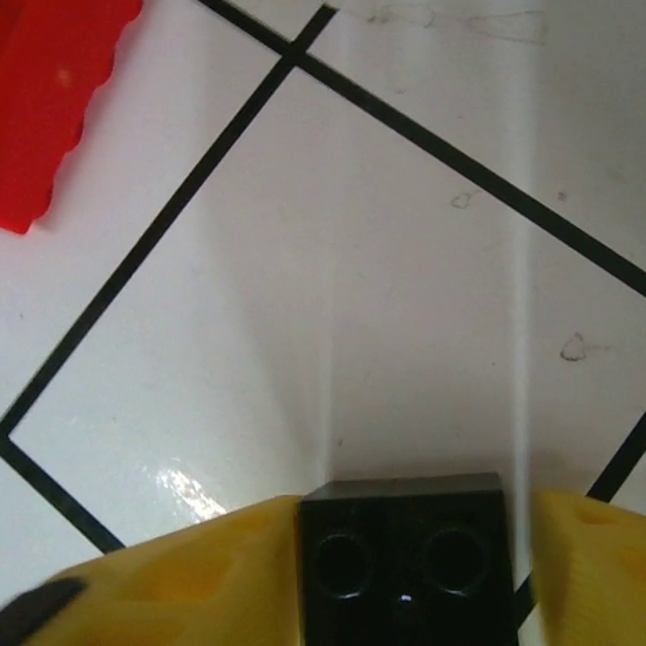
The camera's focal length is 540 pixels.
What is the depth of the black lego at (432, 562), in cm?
8.0
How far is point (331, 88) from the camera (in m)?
0.111
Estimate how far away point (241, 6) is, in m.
0.116
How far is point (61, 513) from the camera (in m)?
0.105
